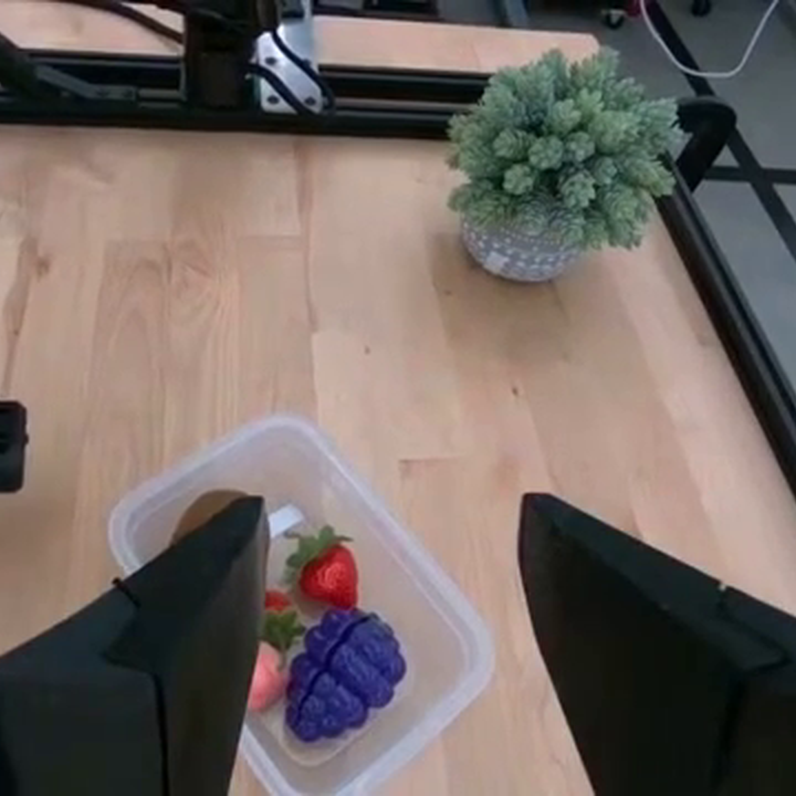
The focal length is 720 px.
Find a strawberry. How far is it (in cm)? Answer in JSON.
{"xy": [321, 562], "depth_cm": 36.6}
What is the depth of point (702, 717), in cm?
6.2
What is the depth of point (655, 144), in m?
0.46
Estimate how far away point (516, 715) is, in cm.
36.2
